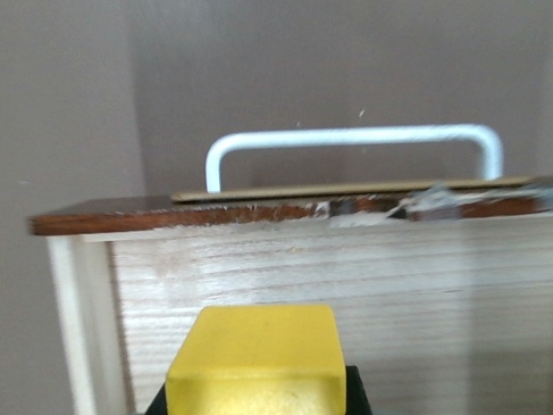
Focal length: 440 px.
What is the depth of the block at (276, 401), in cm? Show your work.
Real size ≈ 4.9 cm
Opposite edges: (167, 404), (345, 400)
Size in pixels = √((345 - 167)² + (404 - 400)²) = 178 px
Distance from the camera = focal length · real size / size in pixels = 440 · 4.9 / 178 = 12.1 cm
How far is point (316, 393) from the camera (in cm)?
11.9
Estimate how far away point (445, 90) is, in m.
0.369
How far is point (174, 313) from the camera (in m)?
0.278
